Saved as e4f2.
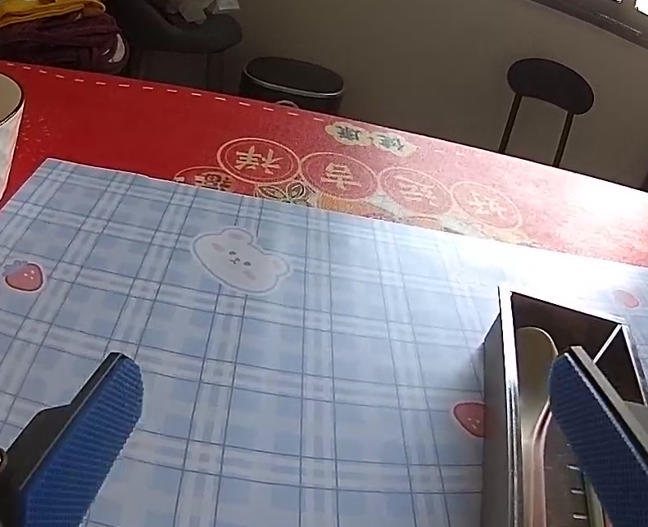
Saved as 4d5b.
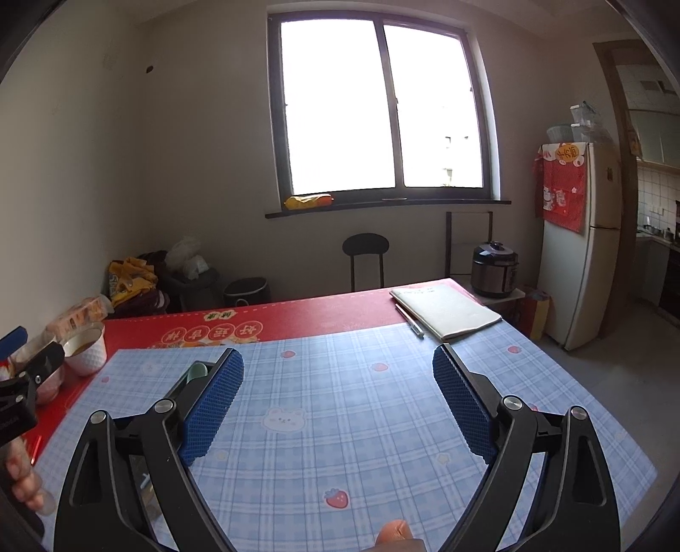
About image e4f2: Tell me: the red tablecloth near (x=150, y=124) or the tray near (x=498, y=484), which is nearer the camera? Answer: The tray
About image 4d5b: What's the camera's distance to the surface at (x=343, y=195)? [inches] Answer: 58.1 inches
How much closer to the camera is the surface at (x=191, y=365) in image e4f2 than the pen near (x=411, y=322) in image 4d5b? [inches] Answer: 12.1 inches
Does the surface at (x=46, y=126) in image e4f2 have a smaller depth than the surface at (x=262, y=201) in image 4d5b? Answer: Yes
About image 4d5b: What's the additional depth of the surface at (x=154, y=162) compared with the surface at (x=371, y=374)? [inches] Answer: 28.5 inches
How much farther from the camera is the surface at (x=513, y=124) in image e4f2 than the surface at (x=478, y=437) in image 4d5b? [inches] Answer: 45.2 inches
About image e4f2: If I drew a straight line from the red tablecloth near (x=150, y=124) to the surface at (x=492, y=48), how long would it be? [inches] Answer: 40.7 inches
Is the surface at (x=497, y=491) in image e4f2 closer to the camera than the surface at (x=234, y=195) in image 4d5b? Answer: Yes
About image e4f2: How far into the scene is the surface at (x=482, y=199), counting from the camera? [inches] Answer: 18.6 inches
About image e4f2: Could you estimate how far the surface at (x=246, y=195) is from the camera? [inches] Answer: 15.2 inches
